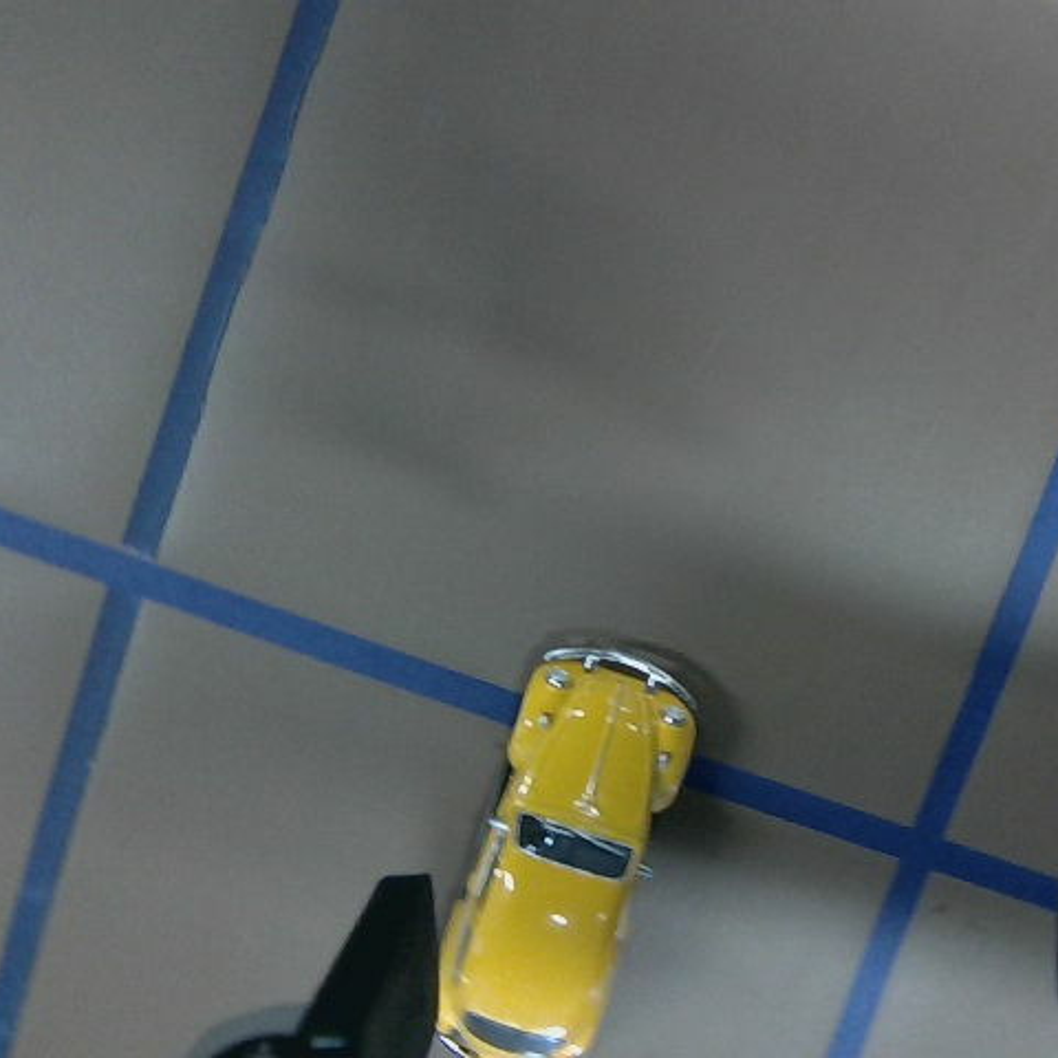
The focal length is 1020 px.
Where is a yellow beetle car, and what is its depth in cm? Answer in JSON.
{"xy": [605, 726], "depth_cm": 27.0}
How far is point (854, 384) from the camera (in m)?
0.288
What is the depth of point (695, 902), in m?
0.304
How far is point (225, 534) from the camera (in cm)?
28.4
